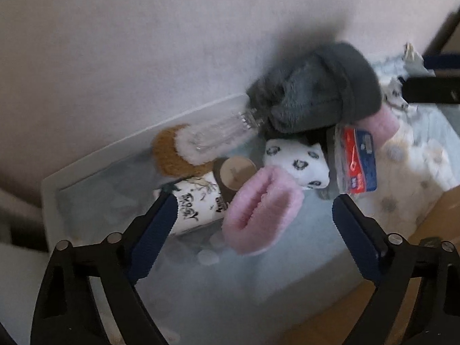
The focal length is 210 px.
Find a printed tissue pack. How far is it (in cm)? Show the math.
Position in the image: (197, 206)
Endpoints: (186, 178), (200, 227)
Size in the image = √((200 - 186)² + (227 - 178)²) = 51 px
Physical size ≈ 4.4 cm
Distance = focal length · physical size / size in the image = 210 · 4.4 / 51 = 18.1 cm
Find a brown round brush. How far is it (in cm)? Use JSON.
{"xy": [174, 151], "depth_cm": 17.9}
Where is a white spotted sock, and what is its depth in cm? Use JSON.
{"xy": [297, 162], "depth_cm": 18.1}
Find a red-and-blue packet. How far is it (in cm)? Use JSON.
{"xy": [356, 162], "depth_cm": 17.9}
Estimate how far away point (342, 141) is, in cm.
18.2
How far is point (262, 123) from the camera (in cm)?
20.7
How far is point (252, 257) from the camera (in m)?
0.172
